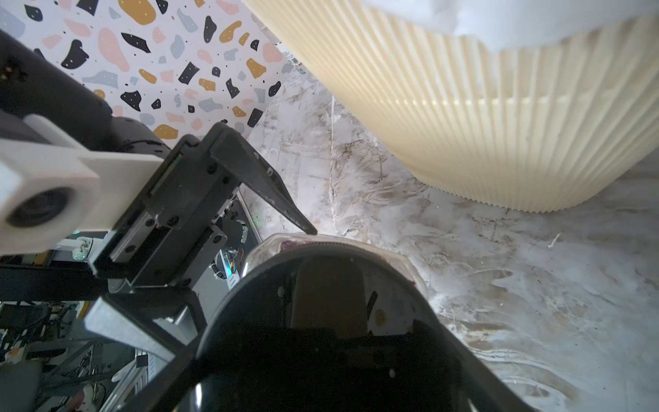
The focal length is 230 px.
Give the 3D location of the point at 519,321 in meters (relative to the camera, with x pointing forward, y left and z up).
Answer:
(0.223, -0.188, -0.105)

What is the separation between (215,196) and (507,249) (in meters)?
0.287

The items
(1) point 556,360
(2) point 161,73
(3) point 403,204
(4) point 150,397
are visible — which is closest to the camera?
(4) point 150,397

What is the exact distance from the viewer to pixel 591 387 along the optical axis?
0.614 feet

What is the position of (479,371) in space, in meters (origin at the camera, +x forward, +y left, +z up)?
(0.068, -0.046, -0.046)

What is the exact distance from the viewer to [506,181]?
185 mm

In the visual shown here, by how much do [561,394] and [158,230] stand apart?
1.125 feet

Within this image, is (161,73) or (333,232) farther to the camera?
(161,73)

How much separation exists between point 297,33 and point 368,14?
46 millimetres

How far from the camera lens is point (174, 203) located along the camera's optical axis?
5.89 inches

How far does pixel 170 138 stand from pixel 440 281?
2.343ft

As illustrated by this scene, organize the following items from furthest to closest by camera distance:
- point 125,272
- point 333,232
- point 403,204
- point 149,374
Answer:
point 149,374
point 333,232
point 403,204
point 125,272

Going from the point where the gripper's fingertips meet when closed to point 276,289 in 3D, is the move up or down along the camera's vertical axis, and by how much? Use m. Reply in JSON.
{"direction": "up", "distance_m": 0.026}

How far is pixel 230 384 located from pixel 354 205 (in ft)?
1.036

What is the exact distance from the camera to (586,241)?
211mm

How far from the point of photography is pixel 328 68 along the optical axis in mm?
135

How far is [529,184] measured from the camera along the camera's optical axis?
0.176 m

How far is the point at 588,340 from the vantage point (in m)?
0.194

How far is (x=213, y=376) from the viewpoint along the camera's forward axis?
7.1 centimetres

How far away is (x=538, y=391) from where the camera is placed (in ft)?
0.667

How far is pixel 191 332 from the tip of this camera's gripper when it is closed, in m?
0.105

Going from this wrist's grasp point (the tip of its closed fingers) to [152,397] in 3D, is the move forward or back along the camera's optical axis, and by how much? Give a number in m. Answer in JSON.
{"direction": "back", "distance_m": 0.034}

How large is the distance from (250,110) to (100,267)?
63.2 centimetres

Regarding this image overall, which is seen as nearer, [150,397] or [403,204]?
[150,397]

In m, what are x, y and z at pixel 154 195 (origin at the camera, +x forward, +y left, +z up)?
(0.143, 0.106, 0.005)

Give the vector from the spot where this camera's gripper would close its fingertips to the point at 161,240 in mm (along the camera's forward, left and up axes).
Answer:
(59, 110, 28)

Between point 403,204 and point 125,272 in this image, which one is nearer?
point 125,272
